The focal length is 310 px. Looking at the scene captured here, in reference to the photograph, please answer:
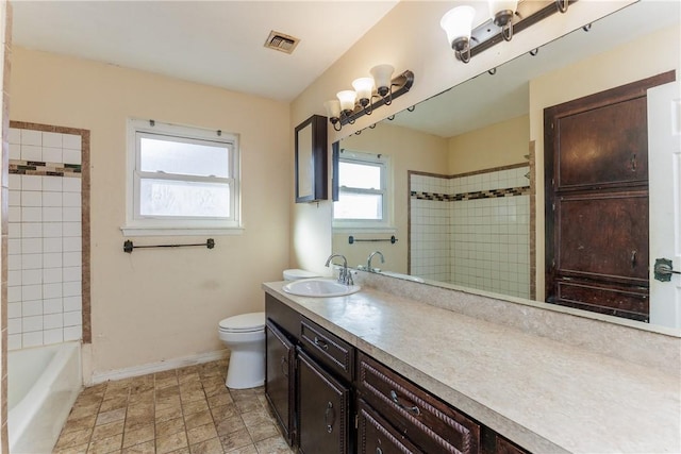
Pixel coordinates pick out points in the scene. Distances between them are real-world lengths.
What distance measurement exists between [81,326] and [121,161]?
128 cm

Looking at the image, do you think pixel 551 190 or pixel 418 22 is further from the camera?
pixel 418 22

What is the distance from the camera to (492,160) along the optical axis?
1341 millimetres

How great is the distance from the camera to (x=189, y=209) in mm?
2760

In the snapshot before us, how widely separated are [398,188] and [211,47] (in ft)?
5.45

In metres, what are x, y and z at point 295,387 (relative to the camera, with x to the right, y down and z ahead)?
(-0.23, 0.80, 1.57)

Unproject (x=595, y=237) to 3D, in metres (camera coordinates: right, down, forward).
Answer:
(0.82, 0.03, 1.00)

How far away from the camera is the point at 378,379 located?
1015 mm

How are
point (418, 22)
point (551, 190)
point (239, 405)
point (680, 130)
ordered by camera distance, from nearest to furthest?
1. point (680, 130)
2. point (551, 190)
3. point (418, 22)
4. point (239, 405)

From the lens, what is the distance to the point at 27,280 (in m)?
2.16

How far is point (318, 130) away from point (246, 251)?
131cm

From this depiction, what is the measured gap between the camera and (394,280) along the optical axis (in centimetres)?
180

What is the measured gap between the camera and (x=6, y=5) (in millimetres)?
812

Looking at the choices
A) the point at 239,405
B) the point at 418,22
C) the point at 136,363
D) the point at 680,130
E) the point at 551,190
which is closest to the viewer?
the point at 680,130

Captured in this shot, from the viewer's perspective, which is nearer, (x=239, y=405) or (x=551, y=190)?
(x=551, y=190)

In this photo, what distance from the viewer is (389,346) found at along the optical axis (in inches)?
39.8

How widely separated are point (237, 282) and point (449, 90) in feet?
7.68

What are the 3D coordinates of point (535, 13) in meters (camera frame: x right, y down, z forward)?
(0.69, -0.76, 1.11)

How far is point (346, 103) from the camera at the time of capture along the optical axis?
206 centimetres

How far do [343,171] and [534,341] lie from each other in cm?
164

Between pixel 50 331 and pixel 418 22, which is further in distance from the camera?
pixel 50 331

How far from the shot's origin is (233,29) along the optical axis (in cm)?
201

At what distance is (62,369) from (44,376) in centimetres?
12
